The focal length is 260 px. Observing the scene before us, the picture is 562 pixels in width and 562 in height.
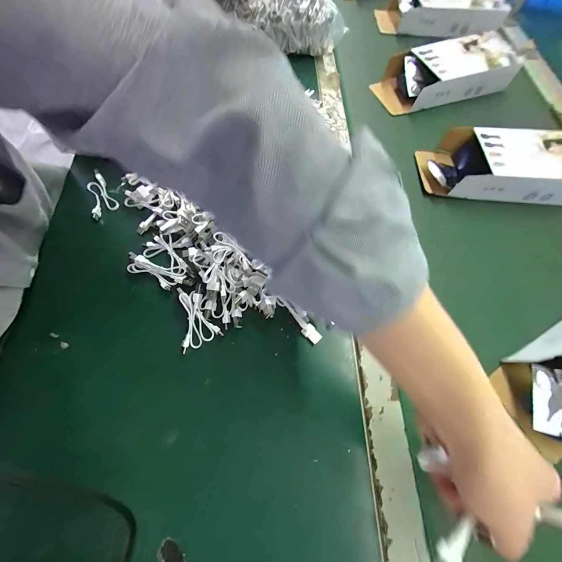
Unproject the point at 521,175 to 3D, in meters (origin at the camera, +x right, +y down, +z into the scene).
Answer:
(0.332, -0.145, 0.364)

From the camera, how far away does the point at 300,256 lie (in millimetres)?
150

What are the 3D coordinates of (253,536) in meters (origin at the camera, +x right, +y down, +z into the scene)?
(-0.031, 0.295, 0.306)

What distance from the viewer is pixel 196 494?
32.2cm

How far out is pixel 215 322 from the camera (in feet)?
0.99

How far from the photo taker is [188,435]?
0.35m

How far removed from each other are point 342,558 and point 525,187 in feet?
1.76

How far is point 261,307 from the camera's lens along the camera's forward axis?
0.30 metres

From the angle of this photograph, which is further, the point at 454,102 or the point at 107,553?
the point at 454,102

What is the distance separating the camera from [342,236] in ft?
0.46

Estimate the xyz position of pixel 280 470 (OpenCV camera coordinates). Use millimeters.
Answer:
(0, 251, 351)

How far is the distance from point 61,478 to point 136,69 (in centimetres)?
38.5

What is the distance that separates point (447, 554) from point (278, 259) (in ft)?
0.67

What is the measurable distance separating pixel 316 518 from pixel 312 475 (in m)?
0.04

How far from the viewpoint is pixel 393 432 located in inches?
10.84

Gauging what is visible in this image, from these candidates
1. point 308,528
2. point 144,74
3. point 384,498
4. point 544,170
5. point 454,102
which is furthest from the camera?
point 454,102

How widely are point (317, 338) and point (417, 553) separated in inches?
8.08

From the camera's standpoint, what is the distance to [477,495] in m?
0.15

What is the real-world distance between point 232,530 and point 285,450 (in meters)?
0.10

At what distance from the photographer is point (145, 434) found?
1.097 ft

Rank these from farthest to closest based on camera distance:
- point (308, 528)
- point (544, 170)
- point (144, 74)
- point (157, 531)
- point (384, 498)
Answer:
point (544, 170) > point (308, 528) > point (157, 531) > point (384, 498) > point (144, 74)

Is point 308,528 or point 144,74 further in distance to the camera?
point 308,528

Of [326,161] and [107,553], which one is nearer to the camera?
[326,161]
